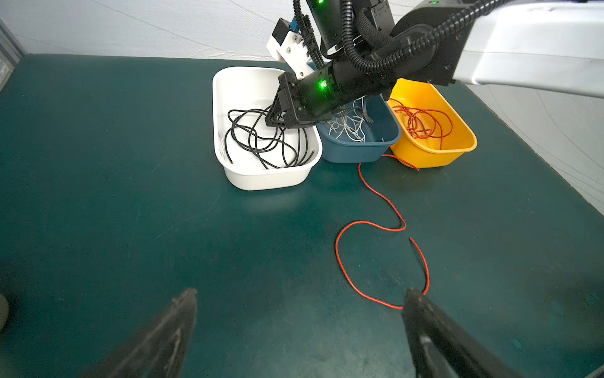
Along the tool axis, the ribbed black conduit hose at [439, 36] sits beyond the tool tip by 134 millimeters.
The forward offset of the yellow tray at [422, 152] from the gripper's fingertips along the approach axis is 310 millimeters.
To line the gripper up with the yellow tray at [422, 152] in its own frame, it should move 237 millimeters right and 43 millimeters down.
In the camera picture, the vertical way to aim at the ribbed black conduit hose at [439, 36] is up.
